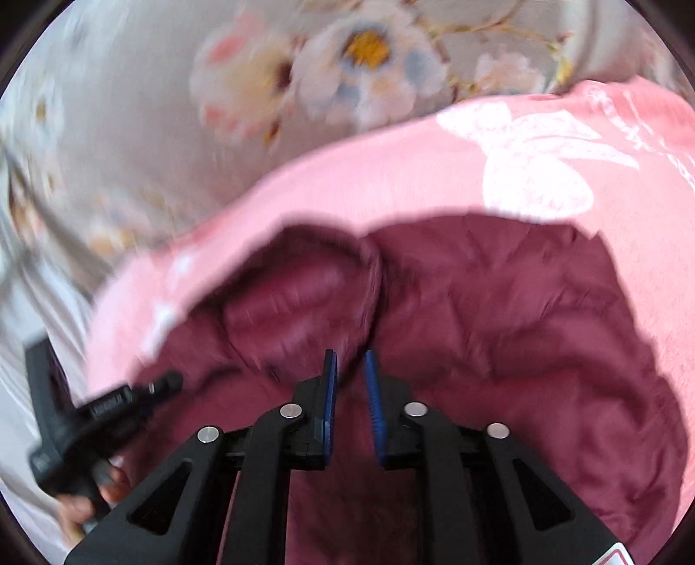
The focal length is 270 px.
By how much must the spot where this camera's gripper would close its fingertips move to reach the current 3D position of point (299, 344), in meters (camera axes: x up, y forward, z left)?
(-0.005, 0.076, 0.039)

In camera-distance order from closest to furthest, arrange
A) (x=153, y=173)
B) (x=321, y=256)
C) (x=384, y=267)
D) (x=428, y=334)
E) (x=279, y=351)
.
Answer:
(x=428, y=334)
(x=384, y=267)
(x=279, y=351)
(x=321, y=256)
(x=153, y=173)

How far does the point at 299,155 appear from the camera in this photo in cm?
40.9

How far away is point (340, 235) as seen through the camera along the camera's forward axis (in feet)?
0.64

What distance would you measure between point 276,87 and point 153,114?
207 millimetres

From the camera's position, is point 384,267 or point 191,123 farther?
point 191,123

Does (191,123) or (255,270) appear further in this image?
(191,123)

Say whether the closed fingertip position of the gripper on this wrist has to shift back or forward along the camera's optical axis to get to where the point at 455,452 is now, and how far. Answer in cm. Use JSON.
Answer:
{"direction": "back", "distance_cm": 7.2}

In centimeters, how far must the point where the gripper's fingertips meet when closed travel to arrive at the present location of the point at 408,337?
3.8

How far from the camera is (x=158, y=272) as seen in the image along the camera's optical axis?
51.0 cm

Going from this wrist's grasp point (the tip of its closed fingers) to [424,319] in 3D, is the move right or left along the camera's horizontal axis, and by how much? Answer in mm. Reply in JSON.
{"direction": "right", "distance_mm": 42}

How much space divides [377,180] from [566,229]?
21.5cm

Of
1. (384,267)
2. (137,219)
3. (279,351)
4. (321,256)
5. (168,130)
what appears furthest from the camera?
(137,219)

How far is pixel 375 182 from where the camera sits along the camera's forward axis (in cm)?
29.1

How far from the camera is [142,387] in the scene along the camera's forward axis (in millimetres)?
170

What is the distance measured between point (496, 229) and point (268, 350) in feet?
0.65

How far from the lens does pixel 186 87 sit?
249 millimetres

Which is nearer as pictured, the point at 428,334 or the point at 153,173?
the point at 428,334

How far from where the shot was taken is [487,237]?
15.8 centimetres

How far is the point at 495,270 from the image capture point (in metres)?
0.14

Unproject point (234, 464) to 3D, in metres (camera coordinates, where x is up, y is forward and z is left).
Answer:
(-0.051, 0.062, 0.034)

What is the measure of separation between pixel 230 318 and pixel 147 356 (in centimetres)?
25.8

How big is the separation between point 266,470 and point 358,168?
0.34 metres

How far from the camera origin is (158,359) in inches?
11.12

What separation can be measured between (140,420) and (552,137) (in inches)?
21.07

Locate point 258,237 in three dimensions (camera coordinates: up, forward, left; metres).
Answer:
(0.072, 0.342, 0.121)

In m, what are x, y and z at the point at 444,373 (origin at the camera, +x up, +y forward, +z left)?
(-0.041, 0.124, -0.048)
